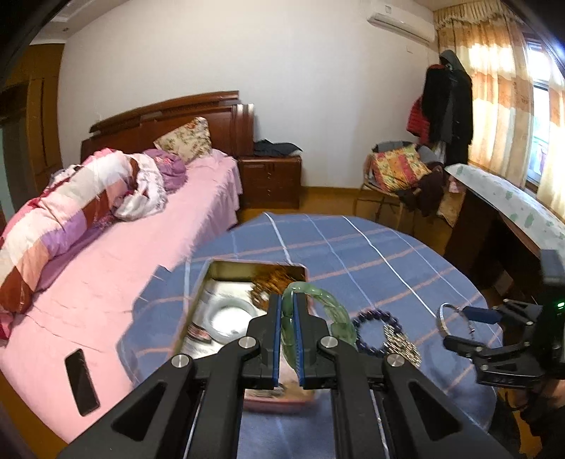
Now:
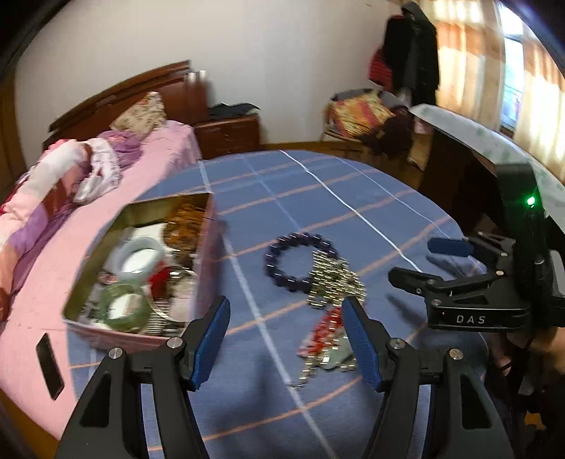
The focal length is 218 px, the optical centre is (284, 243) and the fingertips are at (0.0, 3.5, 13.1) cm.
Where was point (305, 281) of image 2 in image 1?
[382, 351]
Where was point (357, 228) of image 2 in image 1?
[413, 305]
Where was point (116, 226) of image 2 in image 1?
[203, 280]
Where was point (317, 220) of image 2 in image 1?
[384, 296]
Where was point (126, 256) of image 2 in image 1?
[214, 311]
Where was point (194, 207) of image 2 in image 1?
[287, 277]
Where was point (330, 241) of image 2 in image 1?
[396, 318]
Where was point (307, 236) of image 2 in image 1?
[380, 313]
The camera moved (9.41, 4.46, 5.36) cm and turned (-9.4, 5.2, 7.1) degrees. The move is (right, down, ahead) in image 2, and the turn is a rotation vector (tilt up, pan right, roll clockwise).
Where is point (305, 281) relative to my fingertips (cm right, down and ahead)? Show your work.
Same point in image 1: (382, 351)
Lens distortion: too large to triangulate
Depth by eye: about 20.6 cm
Right of the camera = (x - centre x) * depth / focal length = (305 - 284) * 20.6 / 218 = 2.0 cm
Down from the camera = (y - centre y) * depth / focal length = (281 - 243) * 20.6 / 218 = 3.6 cm
From the fingertips = (right, down, depth) - fingertips = (2.0, 3.6, 20.6) - (0.0, 3.5, 13.1) = (2.0, 0.1, 7.5) cm
Between the fingers? no
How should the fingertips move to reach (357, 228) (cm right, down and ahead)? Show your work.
Same point in image 1: (413, 305)
Lens distortion: too large to triangulate
Depth by eye: about 27.8 cm
Right of the camera: about 9.7 cm
Down from the camera: about -2.1 cm
From the fingertips = (right, down, depth) - fingertips = (9.7, -2.1, 27.8) - (0.0, 3.5, 13.1) = (9.7, -5.6, 14.7) cm
Between the fingers? no
